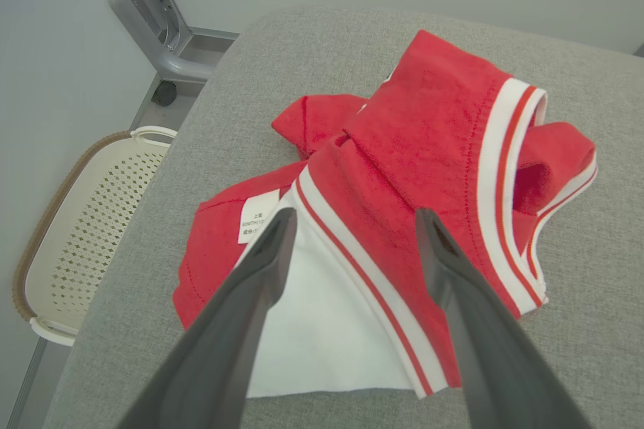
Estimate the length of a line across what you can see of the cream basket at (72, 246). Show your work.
Real size ≈ 30.6 cm
Opposite edges: (32, 329), (129, 131)
Size in the image = √((129 − 32)² + (329 − 131)²) = 220 px
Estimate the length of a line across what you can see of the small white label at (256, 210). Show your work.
Real size ≈ 3.4 cm
Opposite edges: (237, 240), (268, 192)
Size in the image = √((268 − 237)² + (240 − 192)²) = 57 px
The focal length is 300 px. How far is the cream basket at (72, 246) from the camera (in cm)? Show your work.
Depth = focal length × real size / size in the image = 300 × 30.6 / 220 = 41.7 cm
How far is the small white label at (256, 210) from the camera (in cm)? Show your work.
Depth = focal length × real size / size in the image = 300 × 3.4 / 57 = 17.9 cm
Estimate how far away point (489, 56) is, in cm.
26.1
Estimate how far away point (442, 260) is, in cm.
8.0
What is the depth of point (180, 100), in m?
0.71
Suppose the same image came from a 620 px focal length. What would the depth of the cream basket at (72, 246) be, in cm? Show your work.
Depth = focal length × real size / size in the image = 620 × 30.6 / 220 = 86.2 cm
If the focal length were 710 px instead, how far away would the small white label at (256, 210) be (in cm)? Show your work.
Depth = focal length × real size / size in the image = 710 × 3.4 / 57 = 42.4 cm
